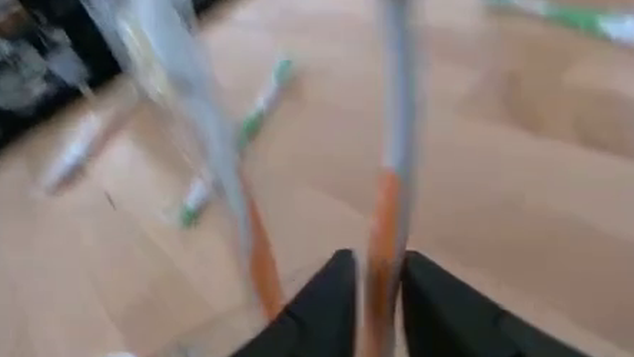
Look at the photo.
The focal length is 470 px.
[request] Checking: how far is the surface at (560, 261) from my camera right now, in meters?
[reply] 0.195m
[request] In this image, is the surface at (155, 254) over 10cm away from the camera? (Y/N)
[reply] Y
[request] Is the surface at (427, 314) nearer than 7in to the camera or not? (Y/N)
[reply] Y
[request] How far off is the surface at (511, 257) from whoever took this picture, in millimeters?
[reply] 207mm
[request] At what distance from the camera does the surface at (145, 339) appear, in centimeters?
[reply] 25.9cm
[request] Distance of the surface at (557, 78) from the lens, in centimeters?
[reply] 28.3cm
